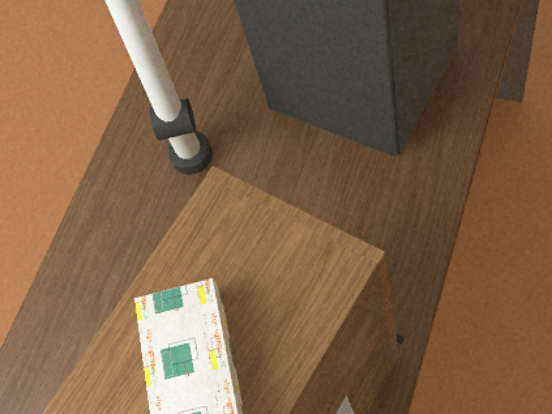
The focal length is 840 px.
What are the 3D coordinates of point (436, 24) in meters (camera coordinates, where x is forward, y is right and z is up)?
(1.379, 0.261, 0.297)

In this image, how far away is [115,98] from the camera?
266.2 centimetres

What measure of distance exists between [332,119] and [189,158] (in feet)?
0.871

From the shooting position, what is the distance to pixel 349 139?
152.6 cm

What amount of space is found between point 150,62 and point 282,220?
439 mm

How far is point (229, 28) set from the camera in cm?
167.9

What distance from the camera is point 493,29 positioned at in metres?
1.575

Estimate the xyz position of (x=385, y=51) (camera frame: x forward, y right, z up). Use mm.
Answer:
(1213, 157, 223)

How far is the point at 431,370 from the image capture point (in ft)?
7.046

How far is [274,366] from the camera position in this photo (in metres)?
0.928

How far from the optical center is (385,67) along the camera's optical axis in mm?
1250

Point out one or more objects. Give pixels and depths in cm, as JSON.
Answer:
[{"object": "box", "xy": [189, 371], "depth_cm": 89.8}]

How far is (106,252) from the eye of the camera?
1.508 m
